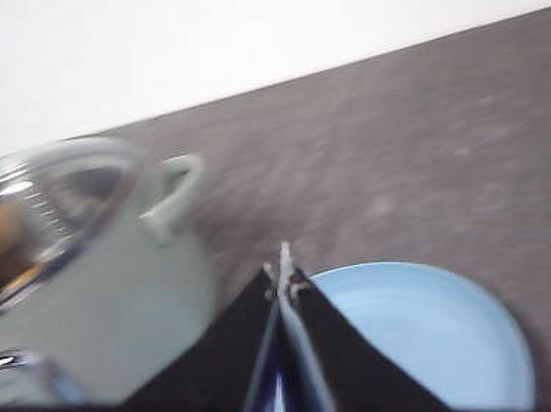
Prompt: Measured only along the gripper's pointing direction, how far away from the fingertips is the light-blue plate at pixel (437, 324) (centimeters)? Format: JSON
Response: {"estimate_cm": 20.7}

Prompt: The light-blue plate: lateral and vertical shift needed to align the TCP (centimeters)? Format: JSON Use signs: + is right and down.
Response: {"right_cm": 9.3, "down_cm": 16.0}

